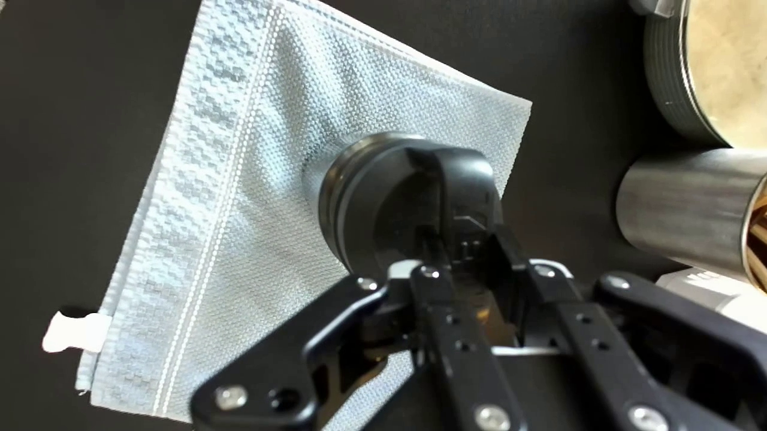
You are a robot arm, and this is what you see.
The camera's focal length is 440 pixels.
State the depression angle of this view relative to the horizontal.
Approx. 72°.
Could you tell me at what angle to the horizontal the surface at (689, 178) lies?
Approx. 89°.
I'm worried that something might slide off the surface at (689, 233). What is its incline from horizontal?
Approx. 85°.
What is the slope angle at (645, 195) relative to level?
Approx. 86°.
